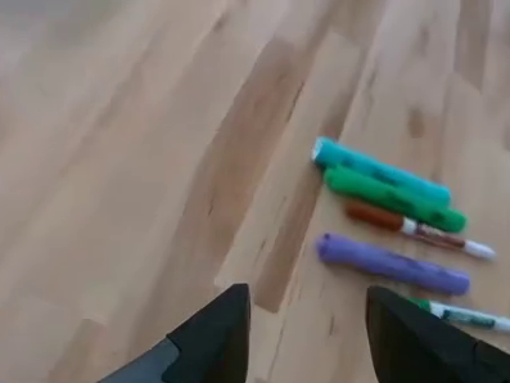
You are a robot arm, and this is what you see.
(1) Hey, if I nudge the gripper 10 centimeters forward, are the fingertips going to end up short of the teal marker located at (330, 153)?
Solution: yes
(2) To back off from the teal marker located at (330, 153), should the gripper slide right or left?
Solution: left
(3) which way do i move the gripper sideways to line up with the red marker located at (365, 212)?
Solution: right
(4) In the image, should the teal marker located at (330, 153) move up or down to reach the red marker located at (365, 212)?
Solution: down
